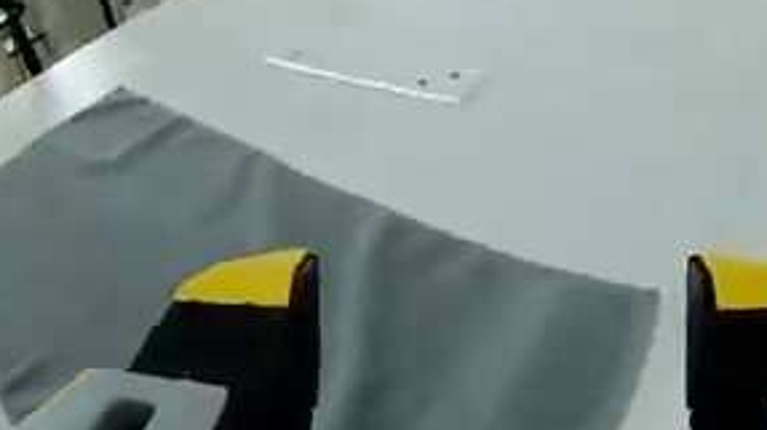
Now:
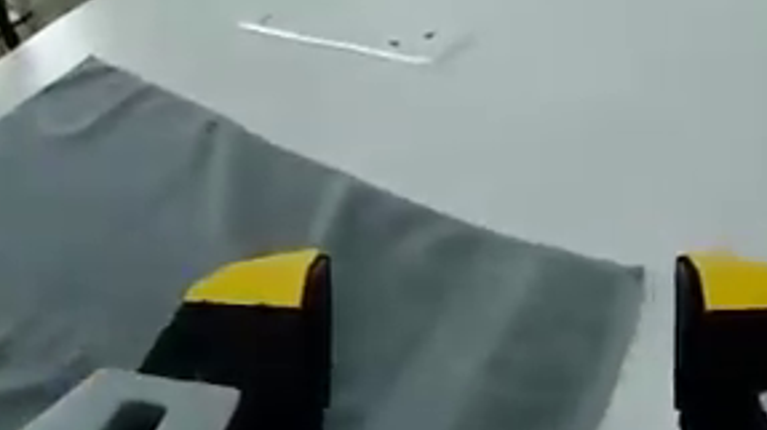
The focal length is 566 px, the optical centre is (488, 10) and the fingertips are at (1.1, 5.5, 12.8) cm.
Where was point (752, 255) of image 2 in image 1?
[763, 257]
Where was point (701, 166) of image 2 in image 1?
[710, 197]
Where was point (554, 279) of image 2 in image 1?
[576, 300]
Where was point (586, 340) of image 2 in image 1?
[606, 355]
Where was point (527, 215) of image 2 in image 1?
[550, 244]
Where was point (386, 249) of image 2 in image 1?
[420, 276]
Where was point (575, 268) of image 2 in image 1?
[596, 291]
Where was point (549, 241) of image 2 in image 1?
[571, 268]
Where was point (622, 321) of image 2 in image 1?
[639, 337]
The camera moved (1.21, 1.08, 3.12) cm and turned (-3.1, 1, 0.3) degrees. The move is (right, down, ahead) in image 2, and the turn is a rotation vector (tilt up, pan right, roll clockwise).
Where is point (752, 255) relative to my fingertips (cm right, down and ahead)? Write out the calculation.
In image 1: (763, 257)
Lens distortion: too large to triangulate
Depth ≈ 26.9 cm
Right of the camera ≈ 14.7 cm
Down from the camera ≈ 13.7 cm
From the fingertips = (right, down, depth) − fingertips = (14.7, 13.7, 26.9) − (1.1, 5.5, 12.8) = (13.6, 8.2, 14.1) cm
Between the fingers? no
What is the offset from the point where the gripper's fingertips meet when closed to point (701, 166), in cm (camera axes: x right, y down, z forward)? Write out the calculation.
In image 1: (710, 197)
Lens distortion: too large to triangulate
Depth ≈ 33.7 cm
Right of the camera ≈ 13.8 cm
Down from the camera ≈ 10.1 cm
From the fingertips = (right, down, depth) − fingertips = (13.8, 10.1, 33.7) − (1.1, 5.5, 12.8) = (12.7, 4.6, 20.9) cm
Between the fingers? no
